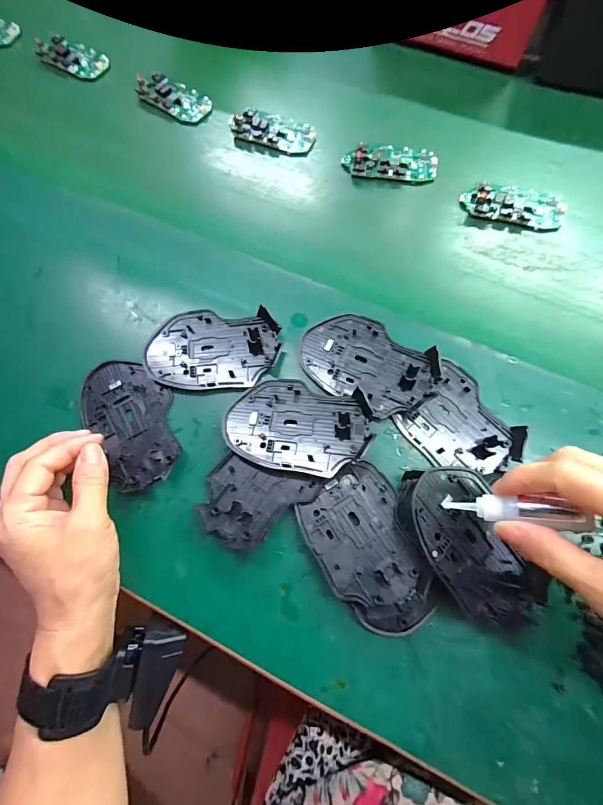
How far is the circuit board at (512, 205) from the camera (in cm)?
37.0
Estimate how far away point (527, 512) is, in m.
0.22
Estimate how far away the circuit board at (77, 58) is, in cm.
45.3
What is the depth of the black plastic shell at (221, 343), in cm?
31.4
